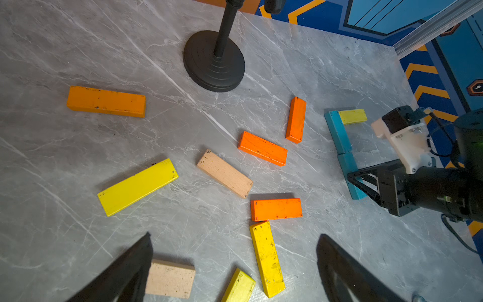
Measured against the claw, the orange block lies left.
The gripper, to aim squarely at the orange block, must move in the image up.
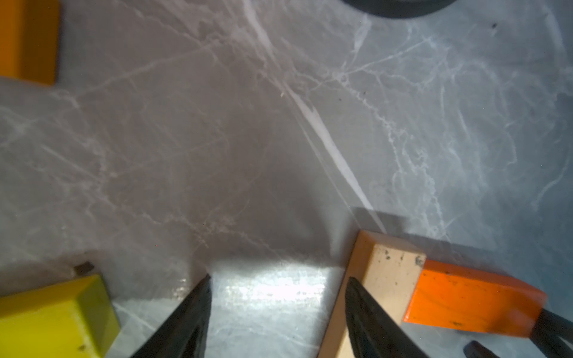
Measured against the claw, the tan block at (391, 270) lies right.
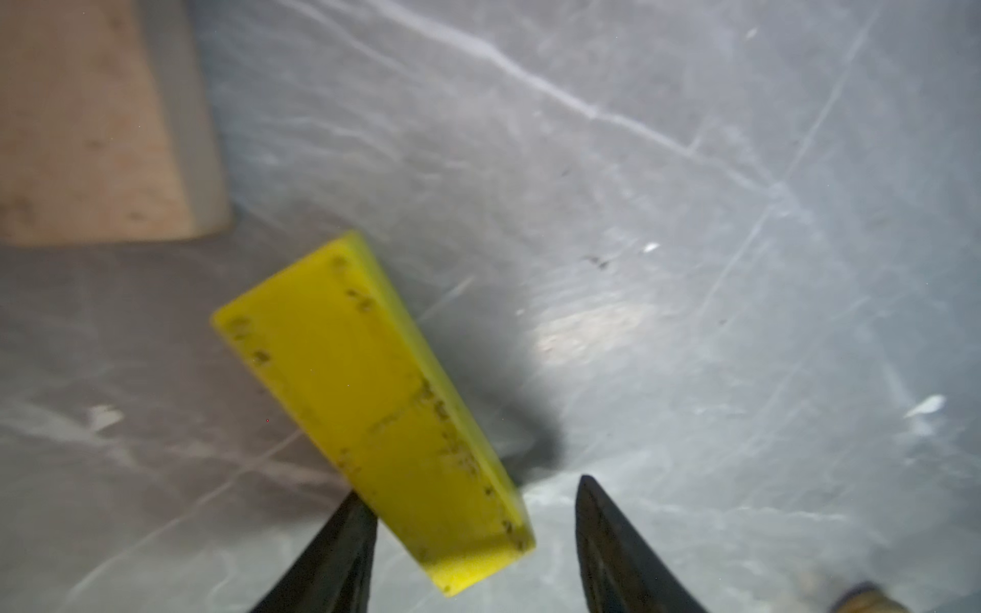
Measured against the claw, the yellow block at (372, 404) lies left.
